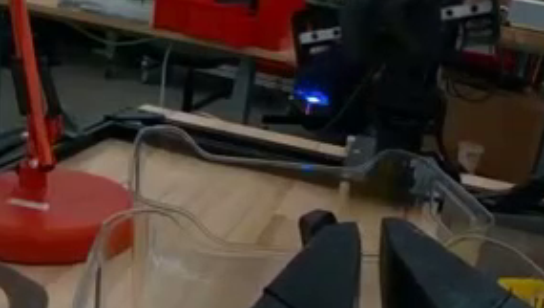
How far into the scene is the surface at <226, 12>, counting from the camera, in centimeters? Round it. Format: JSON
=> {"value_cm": 222}
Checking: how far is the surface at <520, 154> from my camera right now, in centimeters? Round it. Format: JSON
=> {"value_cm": 234}
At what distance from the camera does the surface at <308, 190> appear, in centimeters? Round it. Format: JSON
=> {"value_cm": 75}
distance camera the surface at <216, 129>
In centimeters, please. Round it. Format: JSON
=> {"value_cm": 90}
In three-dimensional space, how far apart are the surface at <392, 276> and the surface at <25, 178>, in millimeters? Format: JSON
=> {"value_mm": 516}
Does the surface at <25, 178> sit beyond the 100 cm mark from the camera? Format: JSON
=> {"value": false}
